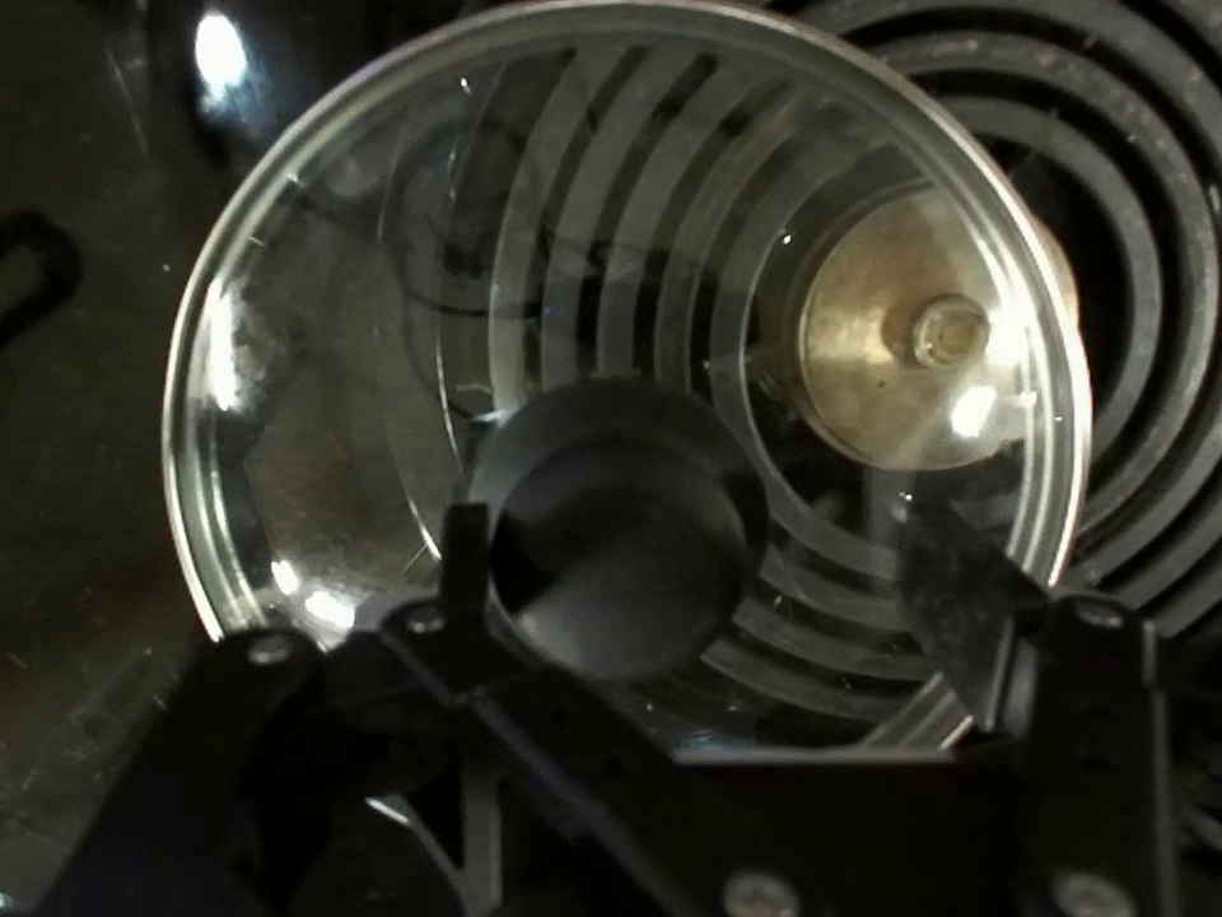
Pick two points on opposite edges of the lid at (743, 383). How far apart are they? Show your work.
Actual size: about 19.0 cm
Edge pixels: (201, 255), (1084, 464)
Size in the image = sqrt((1084 - 201)^2 + (464 - 255)^2) = 907 px
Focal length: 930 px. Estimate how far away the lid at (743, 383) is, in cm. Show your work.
Depth = focal length * actual size / size in the image = 930 * 19.0 / 907 = 19.5 cm
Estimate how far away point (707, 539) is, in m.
0.158
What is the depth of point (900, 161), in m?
0.186
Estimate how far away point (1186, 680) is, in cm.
11.2
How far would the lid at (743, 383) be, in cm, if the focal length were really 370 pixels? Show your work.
Depth = focal length * actual size / size in the image = 370 * 19.0 / 907 = 7.8 cm
